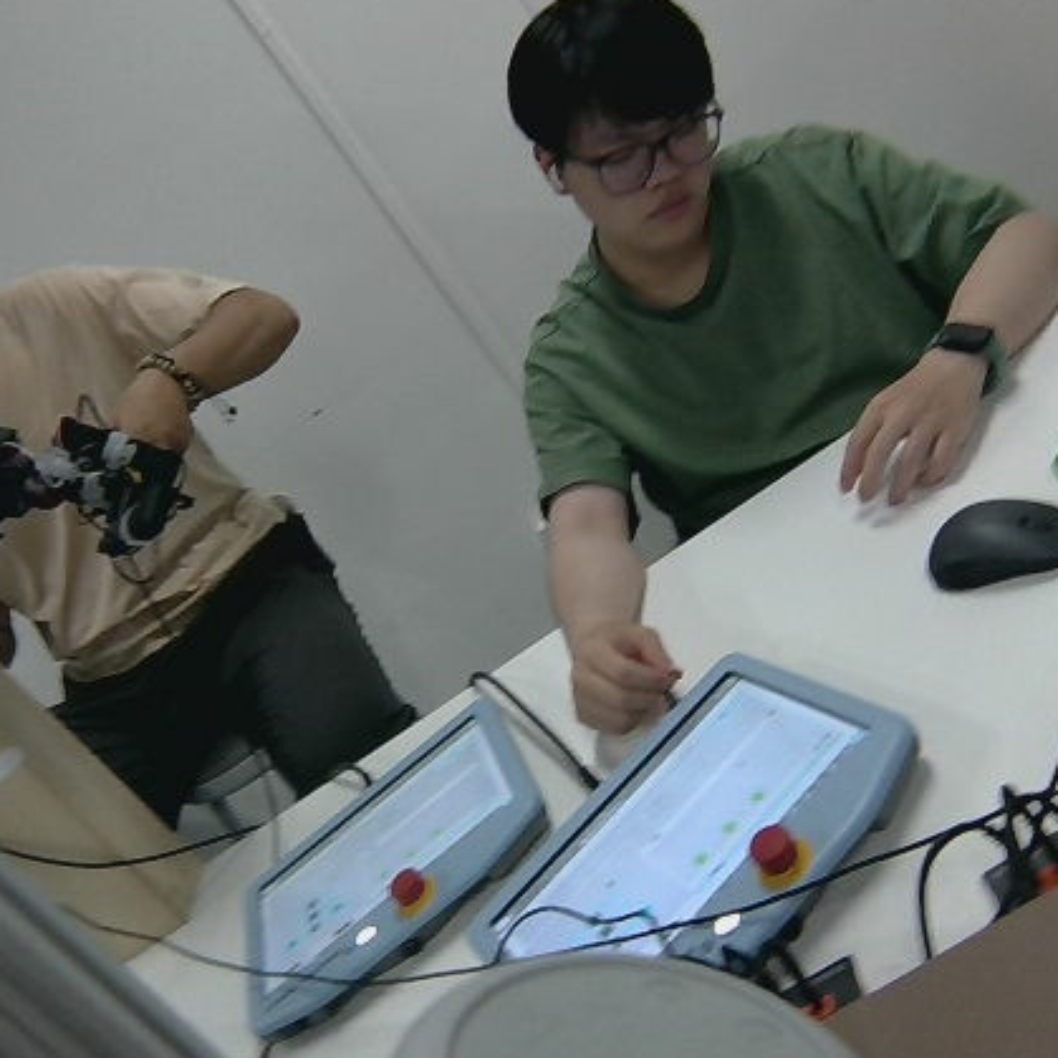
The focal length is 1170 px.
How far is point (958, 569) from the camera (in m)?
0.848
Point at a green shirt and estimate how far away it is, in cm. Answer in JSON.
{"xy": [844, 238], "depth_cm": 119.4}
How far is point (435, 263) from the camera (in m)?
2.264
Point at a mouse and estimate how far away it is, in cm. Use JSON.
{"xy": [1001, 539], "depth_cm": 82.9}
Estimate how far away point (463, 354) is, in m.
2.334
